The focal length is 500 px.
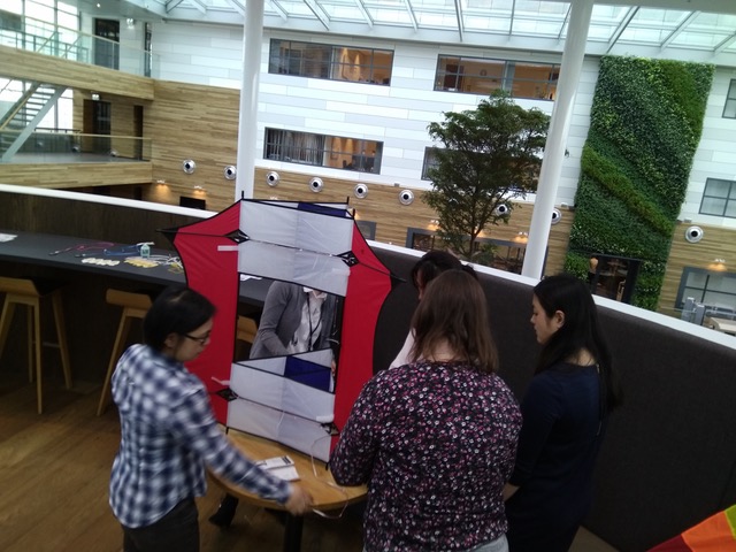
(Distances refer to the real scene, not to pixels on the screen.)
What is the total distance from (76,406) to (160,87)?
44.7ft

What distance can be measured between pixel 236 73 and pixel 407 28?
501cm

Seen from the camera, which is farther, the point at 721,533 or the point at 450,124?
the point at 450,124

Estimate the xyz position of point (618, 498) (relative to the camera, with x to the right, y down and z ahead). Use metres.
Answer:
(1.01, 0.90, 2.00)

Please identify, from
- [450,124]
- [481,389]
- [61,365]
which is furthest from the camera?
[450,124]

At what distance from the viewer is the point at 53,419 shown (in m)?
3.08

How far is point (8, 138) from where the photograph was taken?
9.40 meters

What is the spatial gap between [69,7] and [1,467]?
643 inches

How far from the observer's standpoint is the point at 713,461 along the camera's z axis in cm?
172

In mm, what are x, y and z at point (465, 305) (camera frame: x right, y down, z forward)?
(216, 65, 1105)

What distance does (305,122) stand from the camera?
14266mm

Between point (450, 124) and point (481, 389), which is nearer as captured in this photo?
point (481, 389)

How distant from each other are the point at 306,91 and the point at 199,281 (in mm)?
13527

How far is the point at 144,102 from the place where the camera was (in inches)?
585

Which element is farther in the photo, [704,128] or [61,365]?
[704,128]

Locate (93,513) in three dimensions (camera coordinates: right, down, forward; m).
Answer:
(-1.29, 1.11, 2.33)

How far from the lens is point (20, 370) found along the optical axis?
3637 mm

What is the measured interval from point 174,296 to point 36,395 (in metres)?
2.75

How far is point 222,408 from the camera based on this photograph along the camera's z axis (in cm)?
182

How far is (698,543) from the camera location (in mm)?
1209

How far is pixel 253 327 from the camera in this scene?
270cm

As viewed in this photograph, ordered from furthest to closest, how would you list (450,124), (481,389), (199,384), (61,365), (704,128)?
(704,128), (450,124), (61,365), (199,384), (481,389)

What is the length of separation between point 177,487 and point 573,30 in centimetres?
524
